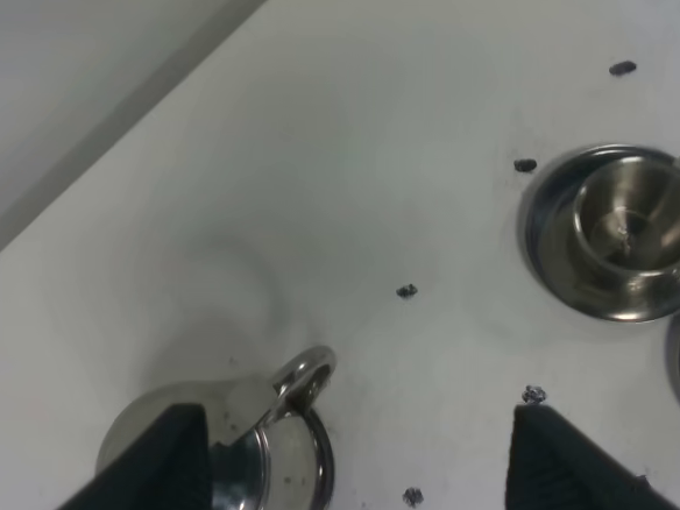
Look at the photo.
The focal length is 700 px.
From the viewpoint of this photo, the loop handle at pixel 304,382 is 33cm away.
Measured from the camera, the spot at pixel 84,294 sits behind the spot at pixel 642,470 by 9cm.
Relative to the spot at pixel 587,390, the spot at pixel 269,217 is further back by 6cm.
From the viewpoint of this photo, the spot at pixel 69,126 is 46cm away.
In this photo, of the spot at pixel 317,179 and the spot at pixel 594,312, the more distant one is the spot at pixel 317,179.
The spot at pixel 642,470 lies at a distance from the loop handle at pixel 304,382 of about 16cm.
